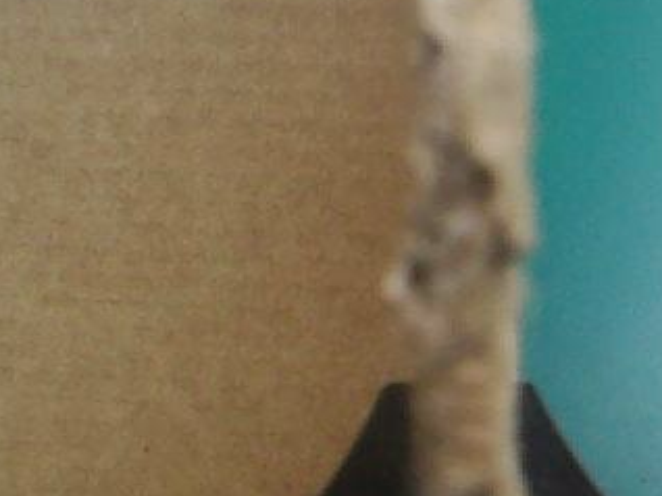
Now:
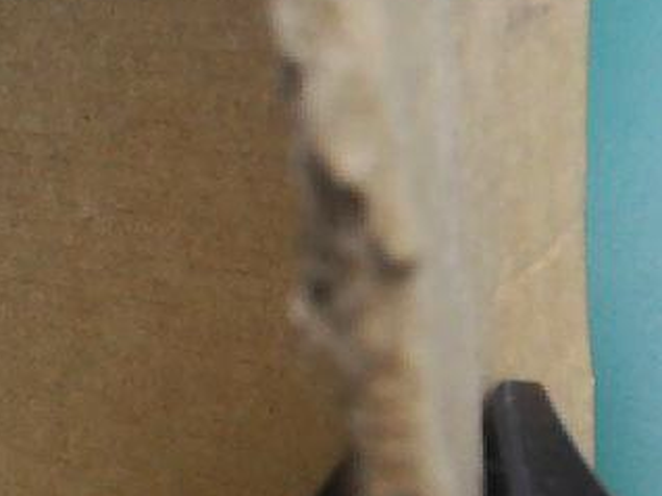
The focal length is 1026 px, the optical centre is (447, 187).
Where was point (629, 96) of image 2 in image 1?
[595, 104]
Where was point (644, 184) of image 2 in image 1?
[600, 171]
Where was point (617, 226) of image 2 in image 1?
[576, 202]
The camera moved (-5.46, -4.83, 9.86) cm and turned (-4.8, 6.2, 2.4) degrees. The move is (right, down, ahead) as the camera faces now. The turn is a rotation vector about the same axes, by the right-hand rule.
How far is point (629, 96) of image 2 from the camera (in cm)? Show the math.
Same point in image 1: (595, 104)
Lens distortion: small
Corrected for the turn = (595, 104) rotated by (4.8, -6.2, -2.4) degrees = (479, 14)
Parallax in x = 479 − 629 = -150 px
Pixels from centre = 479 − 447 = 32 px
Depth = (focal length × move right − pixels from centre × move ahead) ÷ parallax = (1026 × (-5.46) − 32 × 9.86) ÷ (-150) = (-5601.96 − 315.52) ÷ (-150) = -5917.48 ÷ (-150) = 39.4 cm
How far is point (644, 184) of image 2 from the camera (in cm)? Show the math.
Same point in image 1: (600, 171)
Lens distortion: small
Corrected for the turn = (600, 171) rotated by (4.8, -6.2, -2.4) degrees = (486, 81)
Parallax in x = 486 − 644 = -158 px
Pixels from centre = 486 − 447 = 39 px
Depth = (focal length × move right − pixels from centre × move ahead) ÷ parallax = (1026 × (-5.46) − 39 × 9.86) ÷ (-158) = (-5601.96 − 384.54) ÷ (-158) = -5986.5 ÷ (-158) = 37.9 cm
